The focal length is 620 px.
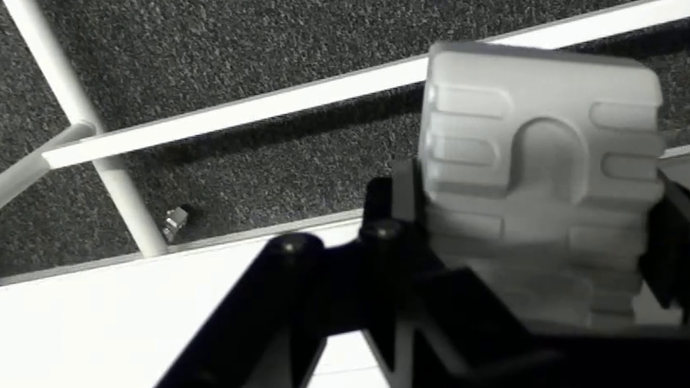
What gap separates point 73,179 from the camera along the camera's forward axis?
1071 mm

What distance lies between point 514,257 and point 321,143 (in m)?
0.804

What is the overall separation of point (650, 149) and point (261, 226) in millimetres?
927

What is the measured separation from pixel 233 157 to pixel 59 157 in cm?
26.7

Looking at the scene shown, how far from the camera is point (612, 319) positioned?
15.2 centimetres

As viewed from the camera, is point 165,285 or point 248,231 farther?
point 248,231

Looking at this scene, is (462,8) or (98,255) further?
(98,255)

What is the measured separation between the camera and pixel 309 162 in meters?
0.969

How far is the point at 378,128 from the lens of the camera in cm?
91.8

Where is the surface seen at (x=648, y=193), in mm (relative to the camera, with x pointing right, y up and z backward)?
(74, 0, -145)

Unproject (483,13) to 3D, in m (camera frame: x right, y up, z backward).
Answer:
(0.187, 0.243, -0.804)

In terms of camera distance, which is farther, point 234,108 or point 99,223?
point 99,223

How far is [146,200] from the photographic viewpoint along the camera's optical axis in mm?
1055

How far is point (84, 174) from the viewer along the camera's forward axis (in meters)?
1.061

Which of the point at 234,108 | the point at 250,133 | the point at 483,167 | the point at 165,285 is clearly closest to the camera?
the point at 483,167

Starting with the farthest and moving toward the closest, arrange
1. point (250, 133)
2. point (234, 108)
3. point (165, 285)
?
1. point (250, 133)
2. point (234, 108)
3. point (165, 285)

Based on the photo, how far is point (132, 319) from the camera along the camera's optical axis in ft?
0.897

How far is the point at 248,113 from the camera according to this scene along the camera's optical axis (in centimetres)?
71.5

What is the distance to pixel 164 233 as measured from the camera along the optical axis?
3.399 feet

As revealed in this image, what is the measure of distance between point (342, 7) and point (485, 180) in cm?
73.1

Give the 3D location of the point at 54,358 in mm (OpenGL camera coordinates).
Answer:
(-131, -74, -290)

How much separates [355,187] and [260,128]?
17.4 centimetres

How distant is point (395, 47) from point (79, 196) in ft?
2.016
